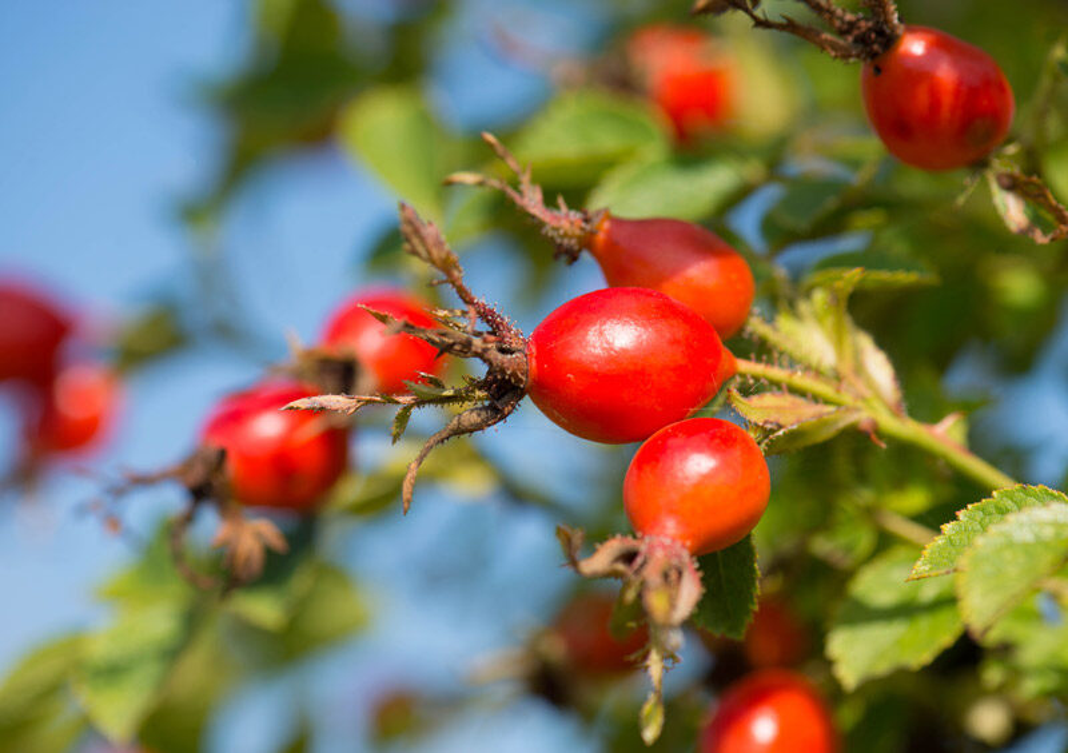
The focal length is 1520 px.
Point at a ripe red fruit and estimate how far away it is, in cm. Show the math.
Position in the image: (621, 363)
Edge pixels: (529, 374), (722, 351)
Span in pixels = sqrt((722 - 529)^2 + (374 - 351)^2) = 194 px
Actual span ≈ 1.8 cm
Distance from the camera = focal length * actual span / span in pixels = 1520 * 1.8 / 194 = 14.1 cm
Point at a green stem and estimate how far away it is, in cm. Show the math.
Position in the image: (883, 422)
Edge pixels: (738, 361), (1013, 483)
Span in pixels = sqrt((1013 - 738)^2 + (483 - 361)^2) = 301 px
Actual span ≈ 3.1 cm
Distance from the camera = focal length * actual span / span in pixels = 1520 * 3.1 / 301 = 15.7 cm
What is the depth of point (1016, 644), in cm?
17.5
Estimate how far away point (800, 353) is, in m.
0.162
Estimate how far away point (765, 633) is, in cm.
20.6
